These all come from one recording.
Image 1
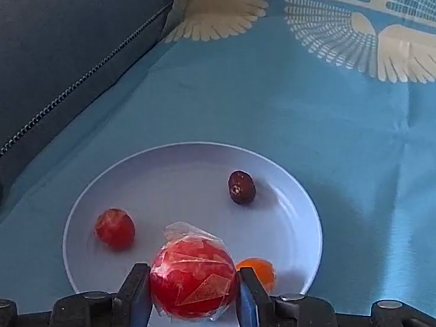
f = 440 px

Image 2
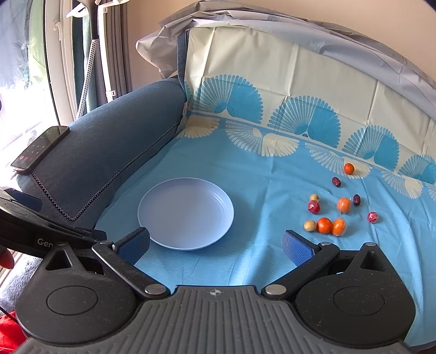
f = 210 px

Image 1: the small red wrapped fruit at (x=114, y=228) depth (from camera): 0.337 m
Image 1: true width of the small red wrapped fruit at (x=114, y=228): 0.035 m
